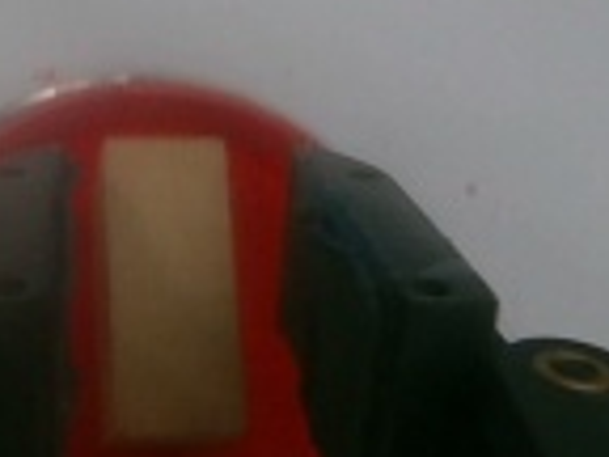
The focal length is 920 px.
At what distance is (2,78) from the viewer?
0.475 ft

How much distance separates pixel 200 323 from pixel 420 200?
0.072 metres

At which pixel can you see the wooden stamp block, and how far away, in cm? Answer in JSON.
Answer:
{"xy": [171, 289], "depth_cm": 9.7}

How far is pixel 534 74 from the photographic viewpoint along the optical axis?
0.175m

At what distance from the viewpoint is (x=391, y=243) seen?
3.37 inches

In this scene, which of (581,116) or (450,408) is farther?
(581,116)

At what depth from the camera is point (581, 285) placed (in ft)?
0.543

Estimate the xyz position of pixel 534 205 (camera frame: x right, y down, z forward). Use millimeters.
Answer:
(38, -4, 167)

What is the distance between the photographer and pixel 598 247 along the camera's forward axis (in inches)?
6.64

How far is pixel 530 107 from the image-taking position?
0.173 metres

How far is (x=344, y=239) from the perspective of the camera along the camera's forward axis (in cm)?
8.9

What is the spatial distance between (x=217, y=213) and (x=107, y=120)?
3.9 centimetres

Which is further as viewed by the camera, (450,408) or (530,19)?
(530,19)

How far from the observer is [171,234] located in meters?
0.099

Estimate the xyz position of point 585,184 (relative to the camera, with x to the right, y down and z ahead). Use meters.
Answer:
(0.047, -0.008, 0.172)

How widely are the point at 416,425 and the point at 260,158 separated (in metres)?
0.057

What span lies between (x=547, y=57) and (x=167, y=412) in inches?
4.41
